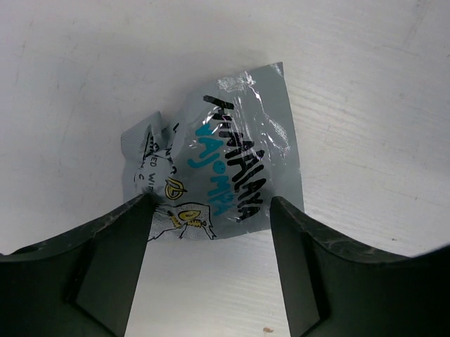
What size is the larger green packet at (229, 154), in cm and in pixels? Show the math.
Actual span ≈ 9.6 cm
Edge pixels: (123, 174), (296, 142)
Span in the image = √((296 − 123)² + (174 − 142)²) = 176 px
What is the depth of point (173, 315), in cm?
18.1
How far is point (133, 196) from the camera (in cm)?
14.9
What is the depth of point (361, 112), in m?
0.153
